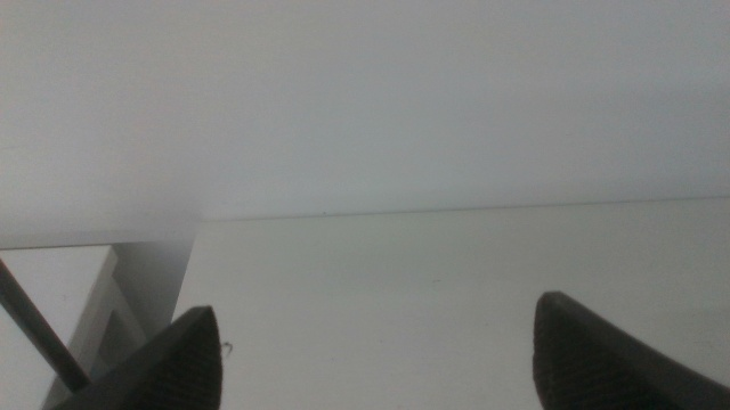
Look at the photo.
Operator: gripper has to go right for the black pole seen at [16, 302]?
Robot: Nope
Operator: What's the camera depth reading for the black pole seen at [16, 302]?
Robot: 42.5 centimeters
